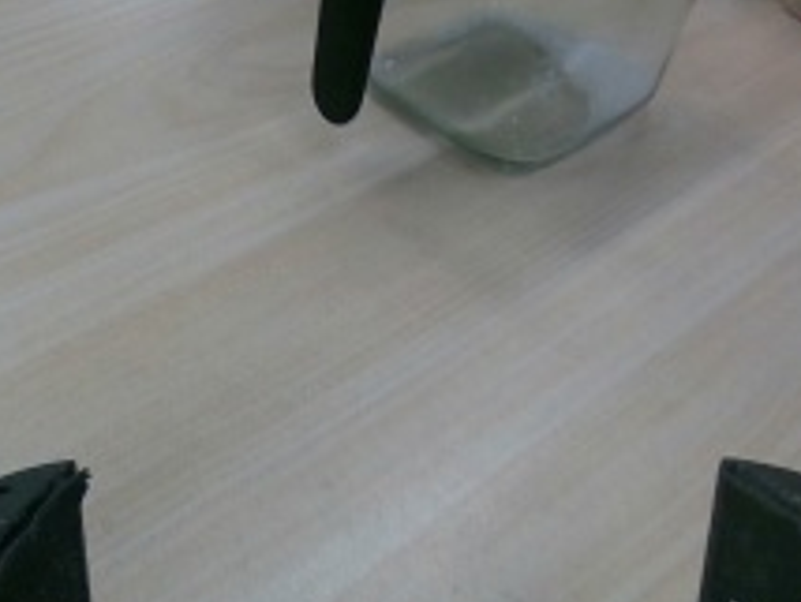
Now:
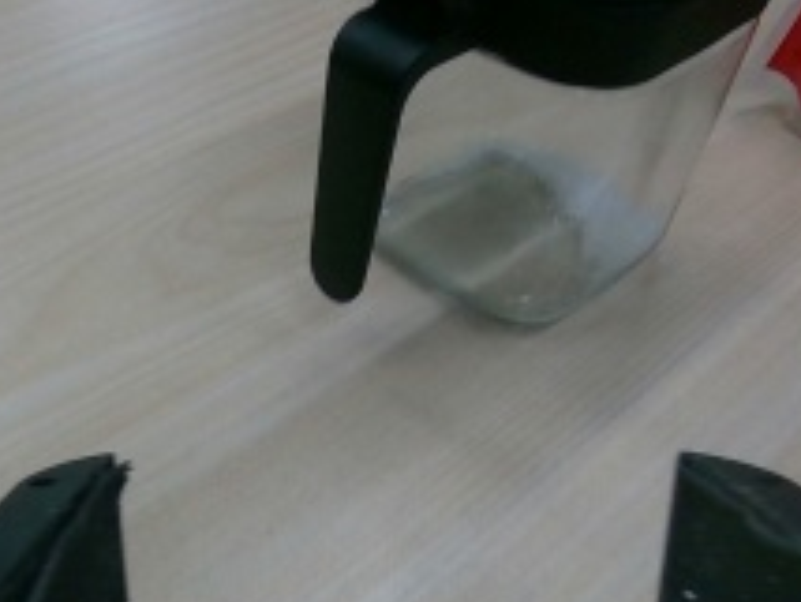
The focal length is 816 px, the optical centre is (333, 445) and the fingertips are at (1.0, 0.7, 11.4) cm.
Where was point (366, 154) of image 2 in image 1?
out of view
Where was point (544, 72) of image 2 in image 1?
out of view
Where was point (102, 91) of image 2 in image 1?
out of view
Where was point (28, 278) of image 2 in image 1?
[42, 106]
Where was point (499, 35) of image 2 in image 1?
out of view
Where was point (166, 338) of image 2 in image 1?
[173, 162]
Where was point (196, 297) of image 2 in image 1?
[204, 129]
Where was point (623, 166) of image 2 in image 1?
[613, 30]
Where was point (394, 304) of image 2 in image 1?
[392, 143]
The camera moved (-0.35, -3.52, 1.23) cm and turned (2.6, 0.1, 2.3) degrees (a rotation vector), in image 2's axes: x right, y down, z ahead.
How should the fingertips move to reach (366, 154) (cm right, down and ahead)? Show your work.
Same point in image 1: out of view, so can't triangulate
Depth ≈ 16.3 cm
Right of the camera = (x - centre x) × depth / focal length = (366 - 333) × 16.3 / 816 = 0.7 cm
Down from the camera = (y - centre y) × depth / focal length = (154 - 445) × 16.3 / 816 = -5.8 cm
From the fingertips = (right, down, depth) - fingertips = (0.7, -5.8, 16.3) - (1.0, 0.7, 11.4) = (-0.3, -6.5, 4.9) cm
Between the fingers? no
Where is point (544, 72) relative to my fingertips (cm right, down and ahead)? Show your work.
Same point in image 1: out of view, so can't triangulate
Depth ≈ 15.3 cm
Right of the camera = (x - centre x) × depth / focal length = (544 - 333) × 15.3 / 816 = 4.0 cm
Down from the camera = (y - centre y) × depth / focal length = (72 - 445) × 15.3 / 816 = -7.0 cm
From the fingertips = (right, down, depth) - fingertips = (4.0, -7.0, 15.3) - (1.0, 0.7, 11.4) = (3.0, -7.7, 3.9) cm
Between the fingers? no
